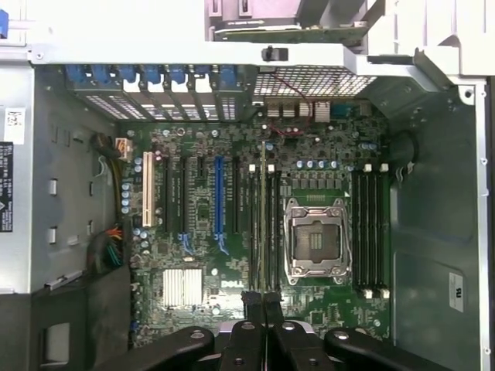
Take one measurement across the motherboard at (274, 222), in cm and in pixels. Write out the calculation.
Actual span ~ 30.5 cm
Opposite edges: (133, 226), (388, 219)
Span in pixels = sqrt((388 - 133)**2 + (226 - 219)**2) = 255 px
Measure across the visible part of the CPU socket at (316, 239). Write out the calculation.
Actual span ~ 8.3 cm
Opposite edges: (316, 206), (318, 277)
Span in pixels = sqrt((318 - 316)**2 + (277 - 206)**2) = 71 px
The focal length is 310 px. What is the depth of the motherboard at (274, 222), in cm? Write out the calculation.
Distance = focal length * actual span / span in pixels = 310 * 30.5 / 255 = 37.1 cm
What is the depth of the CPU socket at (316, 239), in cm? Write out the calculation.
Distance = focal length * actual span / span in pixels = 310 * 8.3 / 71 = 36.2 cm
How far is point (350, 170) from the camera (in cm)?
36.3
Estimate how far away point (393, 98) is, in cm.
28.7
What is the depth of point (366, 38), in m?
0.39
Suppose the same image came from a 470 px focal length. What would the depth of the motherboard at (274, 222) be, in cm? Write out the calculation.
Distance = focal length * actual span / span in pixels = 470 * 30.5 / 255 = 56.2 cm
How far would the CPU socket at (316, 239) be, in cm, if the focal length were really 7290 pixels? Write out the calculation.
Distance = focal length * actual span / span in pixels = 7290 * 8.3 / 71 = 852.2 cm
